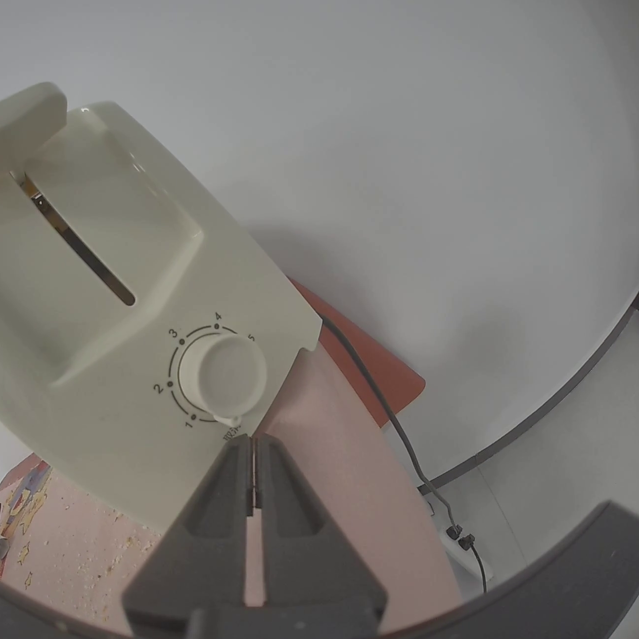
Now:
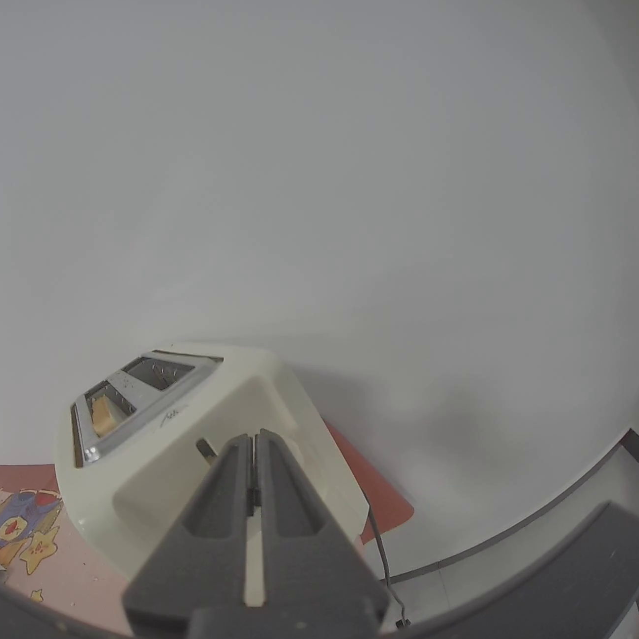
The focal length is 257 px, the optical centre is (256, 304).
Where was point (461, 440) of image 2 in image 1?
[452, 282]
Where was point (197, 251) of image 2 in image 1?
hidden
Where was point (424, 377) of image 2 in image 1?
[377, 201]
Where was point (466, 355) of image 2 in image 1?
[417, 168]
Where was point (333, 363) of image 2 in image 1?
[268, 203]
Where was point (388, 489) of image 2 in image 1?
[385, 353]
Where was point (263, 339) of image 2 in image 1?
hidden
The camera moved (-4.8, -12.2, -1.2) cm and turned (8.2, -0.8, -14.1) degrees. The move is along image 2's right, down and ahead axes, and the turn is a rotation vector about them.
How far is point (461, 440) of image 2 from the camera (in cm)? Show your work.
In image 1: (452, 282)
Lens distortion: too large to triangulate
Depth ≈ 27.8 cm
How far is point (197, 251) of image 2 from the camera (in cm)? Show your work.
In image 1: hidden, so can't triangulate
Depth ≈ 24.6 cm
